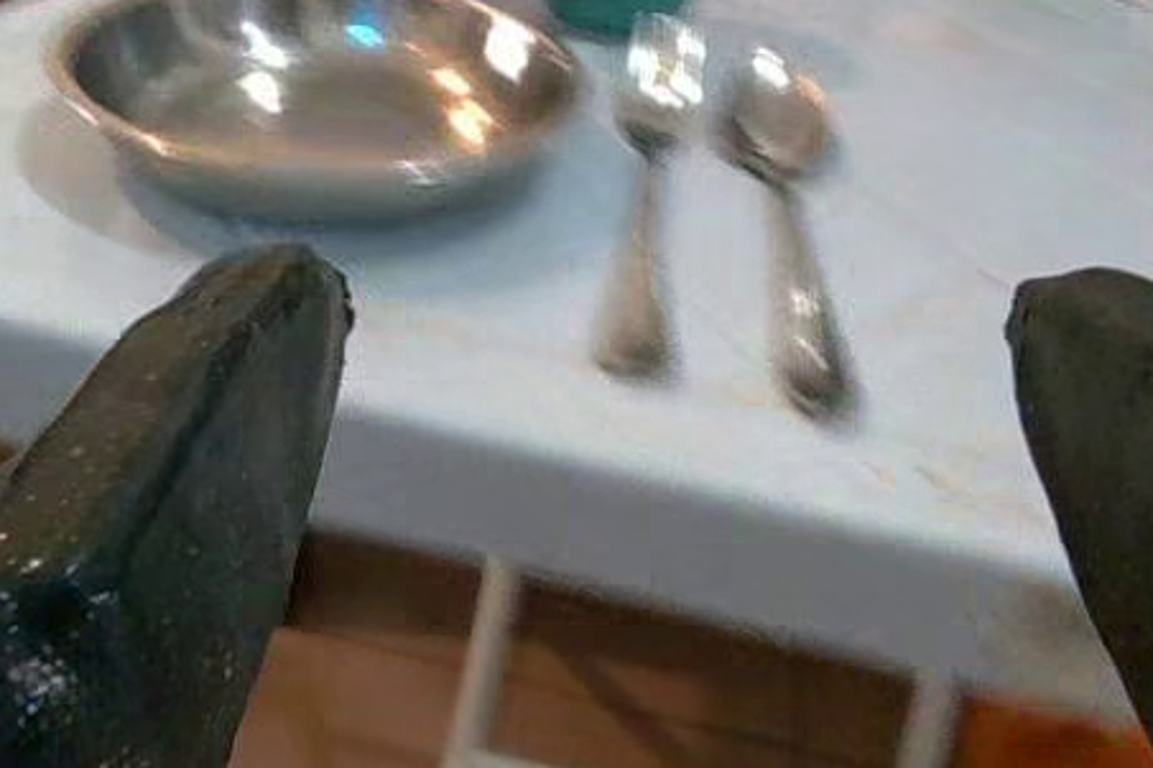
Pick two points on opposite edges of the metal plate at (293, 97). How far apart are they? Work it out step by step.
Actual size ≈ 14.0 cm
Edges: (52, 74), (565, 123)
Size in the image = √((565 − 52)² + (123 − 74)²) = 515 px
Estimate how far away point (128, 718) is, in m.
0.06
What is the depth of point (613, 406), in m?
0.24
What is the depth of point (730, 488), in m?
0.23
